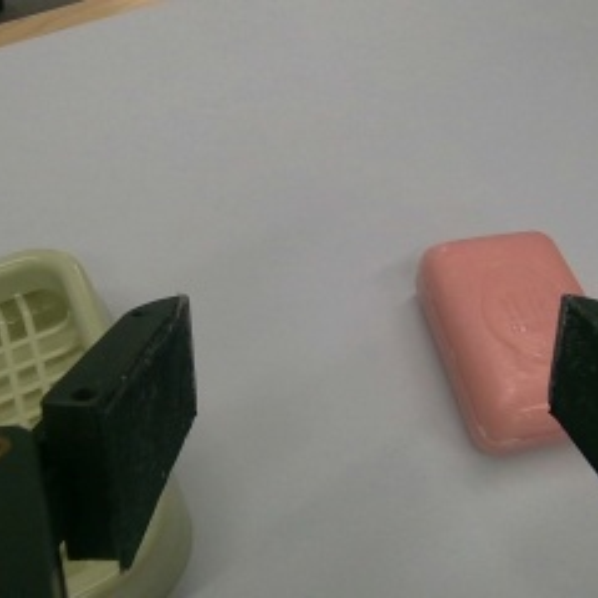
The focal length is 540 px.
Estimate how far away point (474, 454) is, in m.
0.183
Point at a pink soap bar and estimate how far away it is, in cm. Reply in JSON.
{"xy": [494, 282], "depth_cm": 19.2}
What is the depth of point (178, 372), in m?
0.091
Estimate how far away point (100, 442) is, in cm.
6.7
